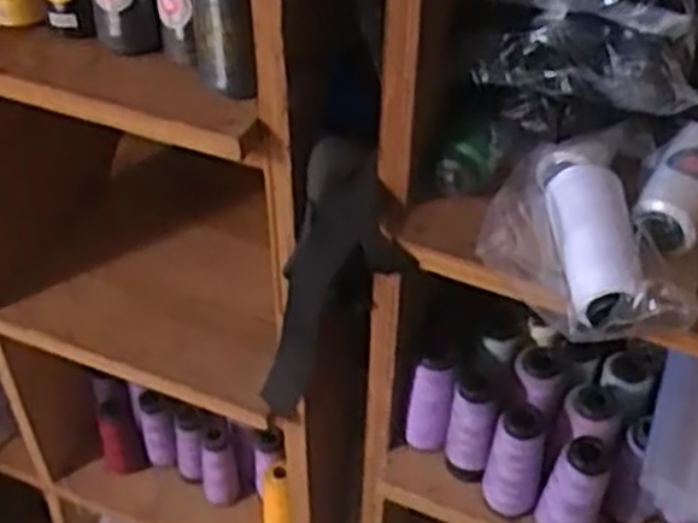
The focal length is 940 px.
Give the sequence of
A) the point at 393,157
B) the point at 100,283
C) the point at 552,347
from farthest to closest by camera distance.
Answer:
the point at 100,283 > the point at 552,347 > the point at 393,157

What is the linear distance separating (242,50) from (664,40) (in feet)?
0.901

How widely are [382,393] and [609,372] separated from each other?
19.1 cm

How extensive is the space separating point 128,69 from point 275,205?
0.151 meters

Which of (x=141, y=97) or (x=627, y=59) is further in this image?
(x=141, y=97)

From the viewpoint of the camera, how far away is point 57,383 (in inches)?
43.72

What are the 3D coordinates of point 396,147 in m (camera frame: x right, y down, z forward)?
(0.032, -0.077, 0.629)

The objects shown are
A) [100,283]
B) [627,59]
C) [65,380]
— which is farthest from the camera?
[65,380]

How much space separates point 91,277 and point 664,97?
0.645 meters

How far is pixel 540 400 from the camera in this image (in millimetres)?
770

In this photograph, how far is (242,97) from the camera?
675 mm

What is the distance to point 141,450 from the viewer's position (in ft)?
3.823

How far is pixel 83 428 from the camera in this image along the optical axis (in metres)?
1.148

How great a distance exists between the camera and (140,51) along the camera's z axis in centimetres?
70.8

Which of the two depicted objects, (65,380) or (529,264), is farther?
(65,380)

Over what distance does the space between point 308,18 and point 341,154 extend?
116 millimetres

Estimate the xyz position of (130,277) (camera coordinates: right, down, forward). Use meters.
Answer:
(-0.234, 0.017, 1.008)

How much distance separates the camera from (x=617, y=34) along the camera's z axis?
0.569 meters

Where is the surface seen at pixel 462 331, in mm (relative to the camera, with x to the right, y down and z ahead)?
(97, 60, 805)

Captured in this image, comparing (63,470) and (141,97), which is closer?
(141,97)

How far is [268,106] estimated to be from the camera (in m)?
0.654

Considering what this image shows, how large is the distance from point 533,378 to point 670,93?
0.969ft

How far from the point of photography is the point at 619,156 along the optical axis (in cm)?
64.9
